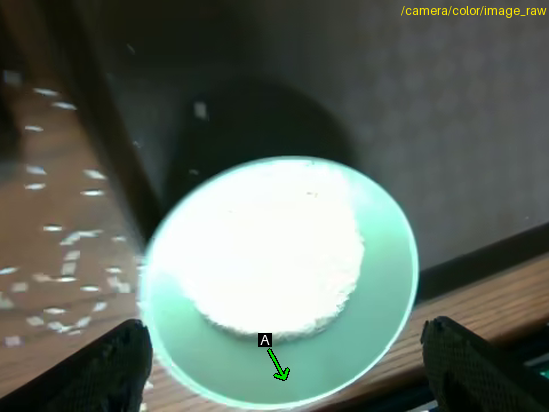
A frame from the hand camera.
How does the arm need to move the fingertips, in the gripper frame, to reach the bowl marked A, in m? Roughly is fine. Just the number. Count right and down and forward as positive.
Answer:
(0.00, 0.09, 0.06)
